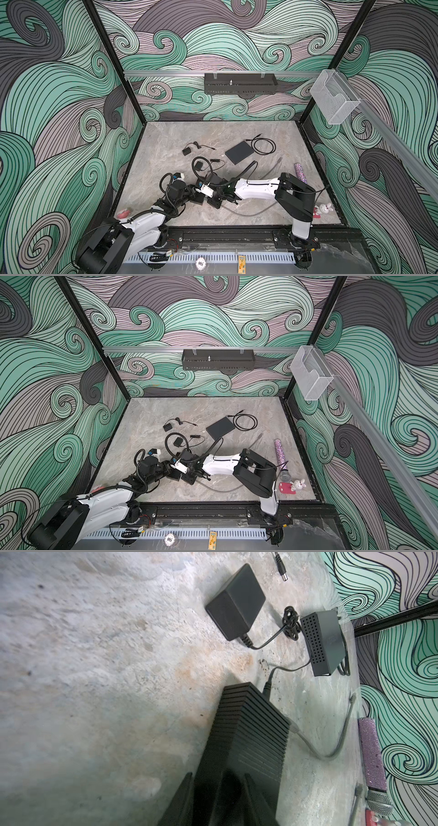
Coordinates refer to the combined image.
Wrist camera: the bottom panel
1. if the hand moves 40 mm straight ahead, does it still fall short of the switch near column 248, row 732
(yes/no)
no
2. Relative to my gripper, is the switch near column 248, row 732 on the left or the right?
right
